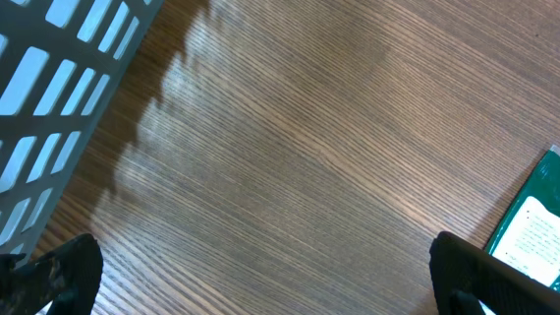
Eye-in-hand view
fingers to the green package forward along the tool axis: 11.7 cm
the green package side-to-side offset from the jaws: 21.0 cm right
